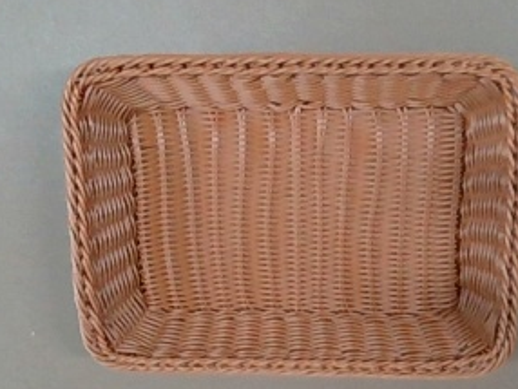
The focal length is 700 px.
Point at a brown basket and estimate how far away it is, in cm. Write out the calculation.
Location: (285, 214)
Opposite edges: (295, 55), (295, 371)
Span in the image = 371 - 55 = 316 px
Real span ≈ 24.4 cm
Depth = focal length * real span / span in the image = 700 * 24.4 / 316 = 54.1 cm
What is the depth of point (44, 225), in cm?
60.6
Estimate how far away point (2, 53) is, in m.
0.577
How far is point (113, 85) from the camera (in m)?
0.531
